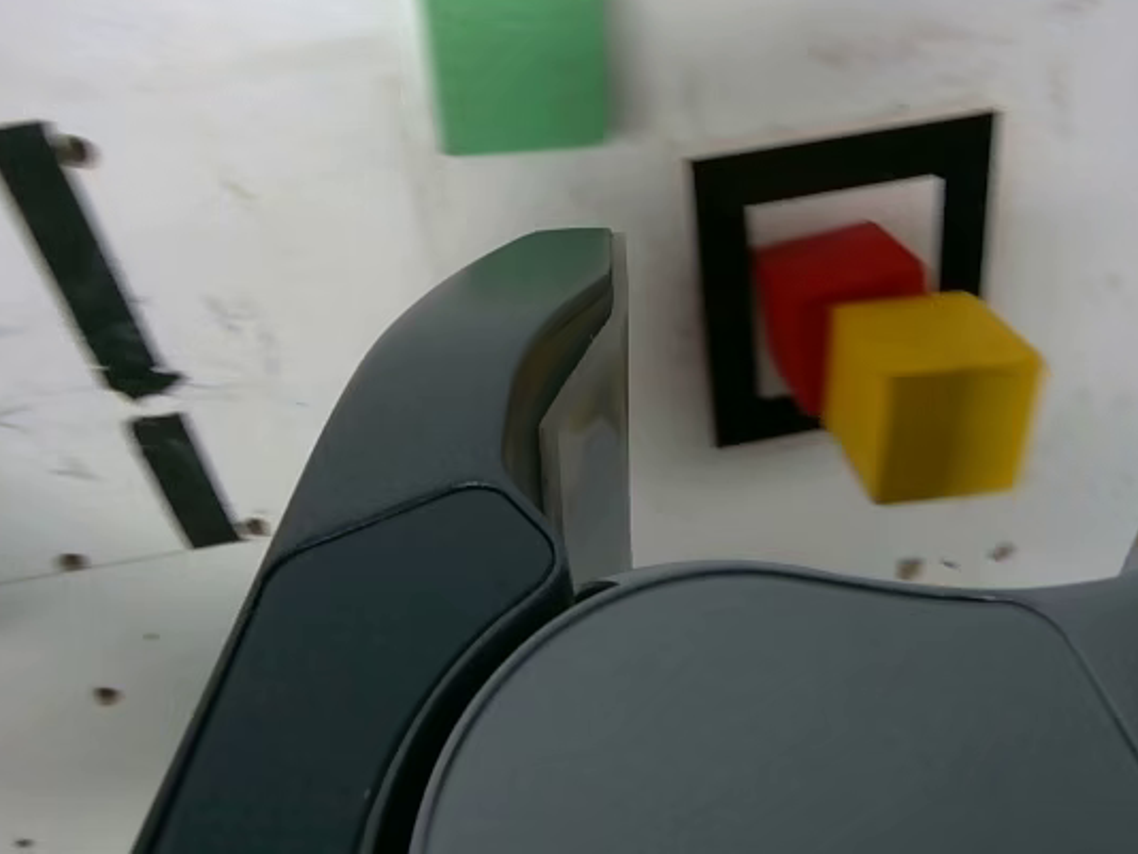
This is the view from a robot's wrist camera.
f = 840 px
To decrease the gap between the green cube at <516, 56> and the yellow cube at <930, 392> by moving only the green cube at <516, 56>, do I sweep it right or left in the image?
right
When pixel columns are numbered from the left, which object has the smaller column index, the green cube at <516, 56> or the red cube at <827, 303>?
the green cube
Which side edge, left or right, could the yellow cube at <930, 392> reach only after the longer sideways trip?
left
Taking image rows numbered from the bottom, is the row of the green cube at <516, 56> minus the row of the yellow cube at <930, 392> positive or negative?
positive
